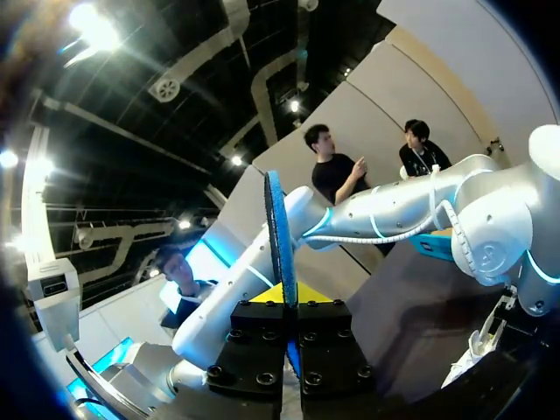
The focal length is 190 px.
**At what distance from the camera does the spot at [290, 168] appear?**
~1.71 m.

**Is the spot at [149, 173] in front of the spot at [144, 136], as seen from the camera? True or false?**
False.

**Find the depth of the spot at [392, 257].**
~0.85 m.

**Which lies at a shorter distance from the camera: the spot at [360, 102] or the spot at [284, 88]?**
The spot at [360, 102].

